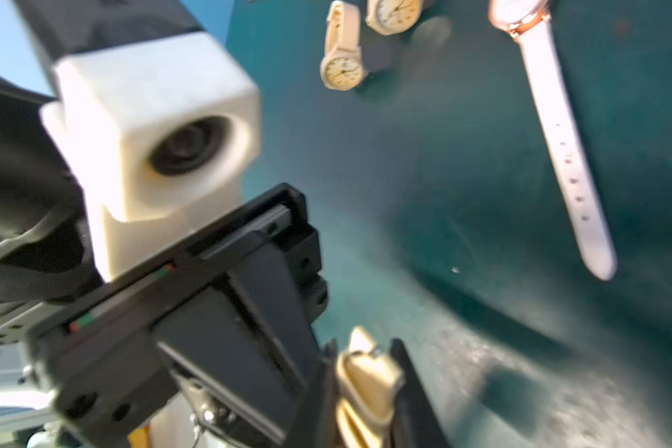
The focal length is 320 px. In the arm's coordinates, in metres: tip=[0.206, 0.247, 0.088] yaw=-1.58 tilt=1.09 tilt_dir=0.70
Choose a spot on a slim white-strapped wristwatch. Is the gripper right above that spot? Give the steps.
Slim white-strapped wristwatch: pixel (517, 13)
Where the gripper would land: (500, 339)
Offset right in the picture ≈ 0.031 m
Offset up in the picture ≈ 0.136 m
Picture right, in the arm's axes = (cos(yaw), sin(yaw)) = (cos(-1.58), sin(-1.58)) = (-0.009, -1.000)
Picture up, in the arm's axes = (-sin(yaw), cos(yaw)) = (1.000, -0.009)
Move = offset right * picture right + offset up * picture up = 0.031 * (-0.009, -1.000) + 0.136 * (1.000, -0.009) = (0.136, -0.032) m
New position = tip + move = (0.206, 0.247) + (0.136, -0.032) = (0.342, 0.215) m
Length of the move = sqrt(0.136^2 + (-0.032)^2) = 0.140 m
Lined up (within 0.02 m)? 0.140 >= 0.02, so no
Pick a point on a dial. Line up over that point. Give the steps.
Dial: pixel (342, 73)
Where the gripper would land: (500, 339)
Offset right in the picture ≈ -0.091 m
Offset up in the picture ≈ 0.163 m
Picture right, in the arm's axes = (cos(yaw), sin(yaw)) = (cos(-1.58), sin(-1.58)) = (-0.009, -1.000)
Picture up, in the arm's axes = (-sin(yaw), cos(yaw)) = (1.000, -0.009)
Move = offset right * picture right + offset up * picture up = -0.091 * (-0.009, -1.000) + 0.163 * (1.000, -0.009) = (0.164, 0.090) m
New position = tip + move = (0.206, 0.247) + (0.164, 0.090) = (0.370, 0.337) m
Length of the move = sqrt(0.164^2 + 0.090^2) = 0.187 m
Already lined up (within 0.02 m)? 0.187 >= 0.02, so no
